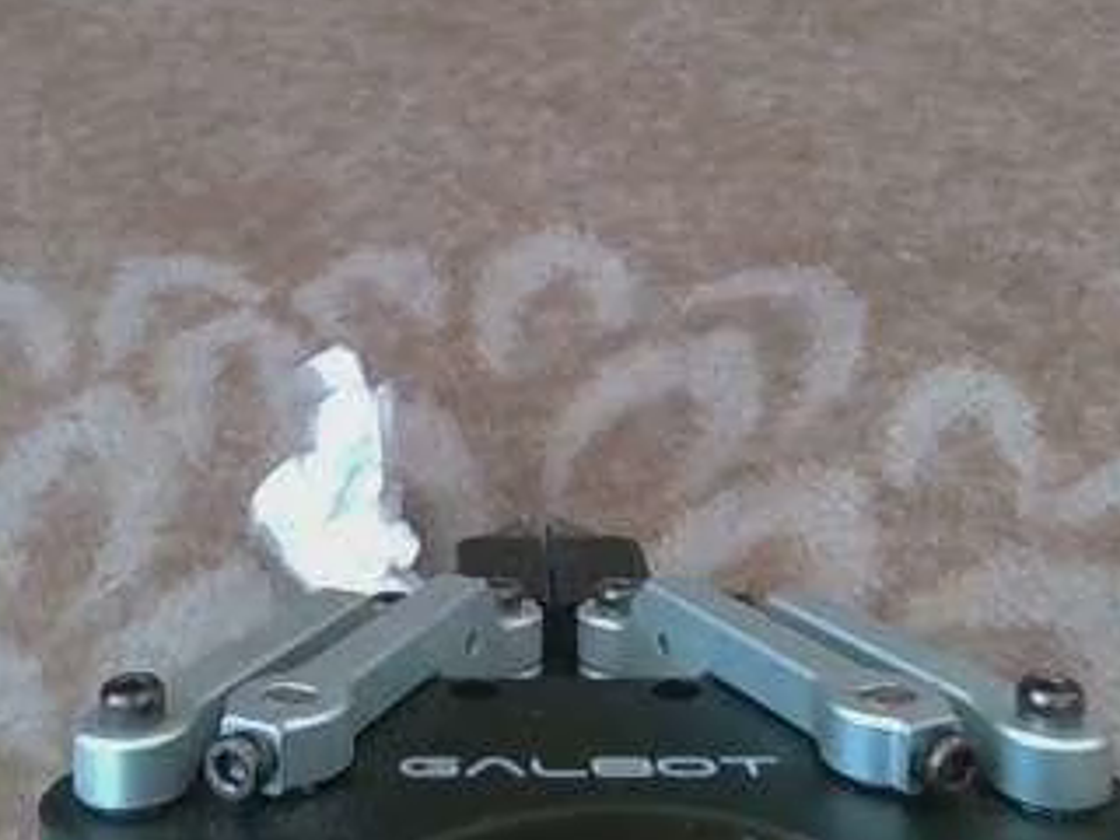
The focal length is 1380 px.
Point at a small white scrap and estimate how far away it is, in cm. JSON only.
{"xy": [330, 512], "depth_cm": 23.7}
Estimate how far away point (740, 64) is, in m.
0.409
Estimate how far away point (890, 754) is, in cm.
13.0
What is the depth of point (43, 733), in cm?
21.7
